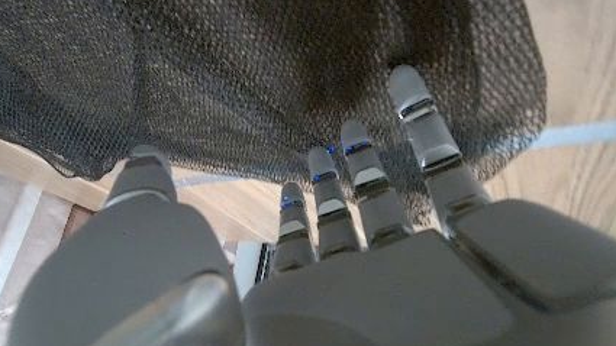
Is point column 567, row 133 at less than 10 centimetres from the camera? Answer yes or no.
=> no
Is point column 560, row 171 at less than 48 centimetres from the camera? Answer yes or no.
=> yes
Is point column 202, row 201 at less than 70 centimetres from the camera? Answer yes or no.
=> yes
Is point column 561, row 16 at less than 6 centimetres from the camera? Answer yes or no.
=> no
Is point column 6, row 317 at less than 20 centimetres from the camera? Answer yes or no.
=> no
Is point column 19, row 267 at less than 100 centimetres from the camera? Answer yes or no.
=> yes
